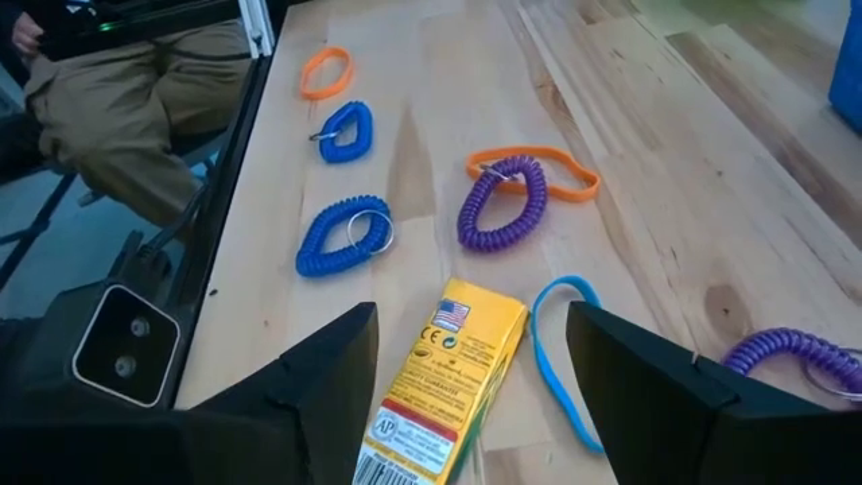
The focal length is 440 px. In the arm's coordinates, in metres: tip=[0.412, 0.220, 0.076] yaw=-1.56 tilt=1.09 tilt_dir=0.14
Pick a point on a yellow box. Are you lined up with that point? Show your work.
Yellow box: pixel (445, 377)
Spot straight below the gripper: (517, 423)
Gap right in the picture ≈ -0.026 m
Gap up in the picture ≈ 0.014 m
Picture right, in the arm's axes = (cos(yaw), sin(yaw)) = (cos(-1.56), sin(-1.56)) = (0.011, -1.000)
Picture up, in the arm's axes = (-sin(yaw), cos(yaw)) = (1.000, 0.011)
Move = gap right × picture right + gap up × picture up = -0.026 × (0.011, -1.000) + 0.014 × (1.000, 0.011) = (0.014, 0.026) m
Target = tip + move = (0.412, 0.220) + (0.014, 0.026) = (0.426, 0.246) m
Distance to move = √(0.014² + 0.026²) = 0.030 m
Lined up (within 0.02 m)? 0.030 ≥ 0.02, so no
